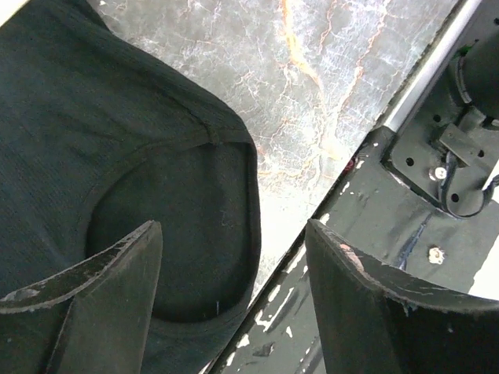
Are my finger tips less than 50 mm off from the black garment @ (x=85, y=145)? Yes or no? no
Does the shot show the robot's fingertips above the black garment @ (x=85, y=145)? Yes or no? no
